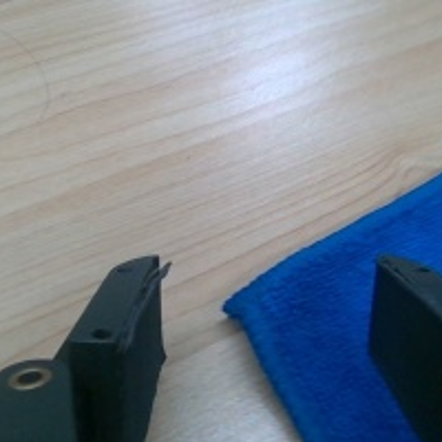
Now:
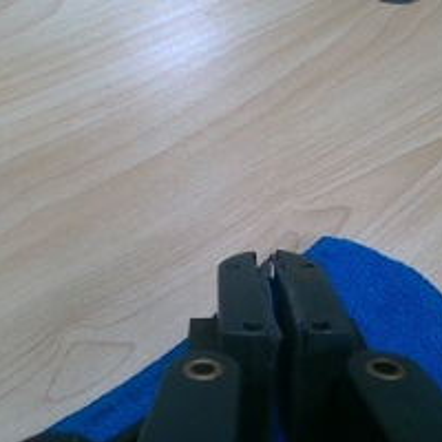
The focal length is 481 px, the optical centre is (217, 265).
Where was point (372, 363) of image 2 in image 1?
on the gripper
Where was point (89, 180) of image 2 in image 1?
[384, 51]
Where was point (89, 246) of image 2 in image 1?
[399, 99]
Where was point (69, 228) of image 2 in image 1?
[376, 84]
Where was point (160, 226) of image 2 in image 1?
out of view
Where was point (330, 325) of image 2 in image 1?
on the gripper
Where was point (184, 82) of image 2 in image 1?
out of view
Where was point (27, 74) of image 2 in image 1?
out of view
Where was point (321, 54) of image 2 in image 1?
out of view
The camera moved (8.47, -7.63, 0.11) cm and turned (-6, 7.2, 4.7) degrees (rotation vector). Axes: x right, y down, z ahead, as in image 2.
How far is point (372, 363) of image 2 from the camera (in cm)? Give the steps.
Same point in image 1: it moves with the camera, so can't triangulate
Estimated depth ≈ 7.4 cm
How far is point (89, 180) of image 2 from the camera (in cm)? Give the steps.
Same point in image 1: (384, 51)
Lens distortion: small
Corrected for the turn = (384, 51) rotated by (6, -7.2, -4.7) degrees = (306, -15)
Disparity in x = 306 - 89 = 217 px
Pixels from centre = 306 - 217 = 89 px
Depth = (focal length * move right - pixels from centre * move ahead) / disparity = (481 * 8.47 - 89 * 0.11) / 217 = (4074.07 - 9.79) / 217 = 4064.28 / 217 = 18.7 cm
